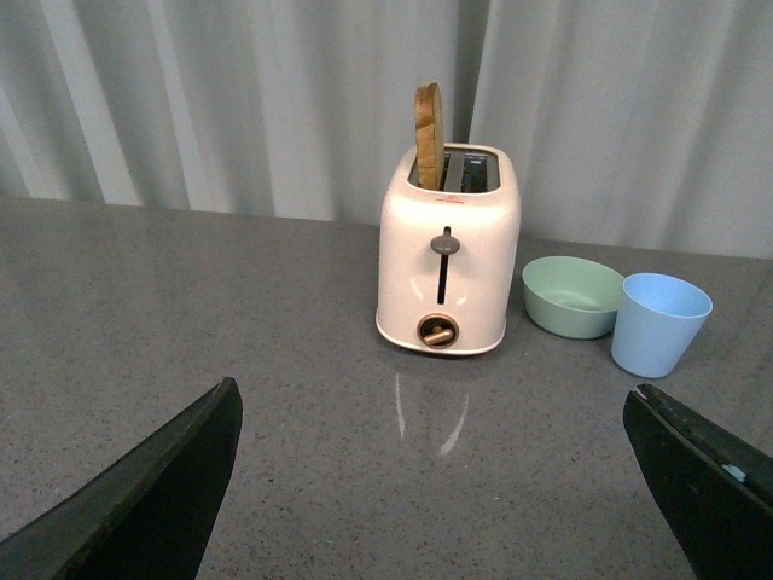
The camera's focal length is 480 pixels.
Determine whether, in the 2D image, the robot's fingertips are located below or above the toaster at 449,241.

Below.

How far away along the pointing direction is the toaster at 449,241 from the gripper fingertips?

284 mm.

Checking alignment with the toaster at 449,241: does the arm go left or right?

Right.

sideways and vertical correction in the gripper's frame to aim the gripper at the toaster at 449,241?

Right: 43 mm, down: 87 mm.

